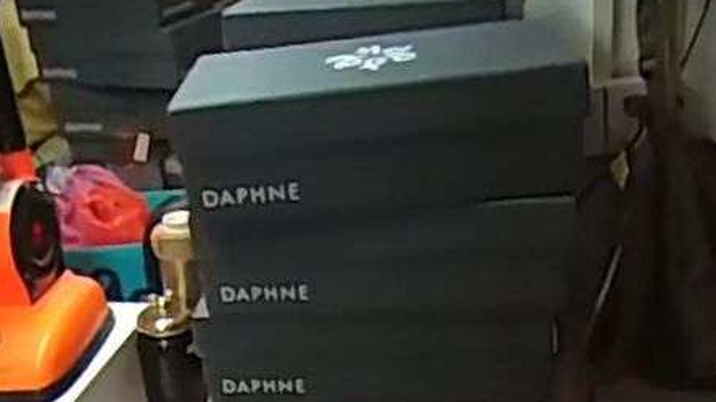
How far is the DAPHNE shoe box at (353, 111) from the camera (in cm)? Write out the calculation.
Edges: (171, 122), (588, 106)
Physical size ≈ 34.4 cm
Size in pixels = √((588 - 171)² + (122 - 106)²) = 417 px
Focal length ≈ 990 px
Distance from the camera = focal length × physical size / size in pixels = 990 × 34.4 / 417 = 81.7 cm
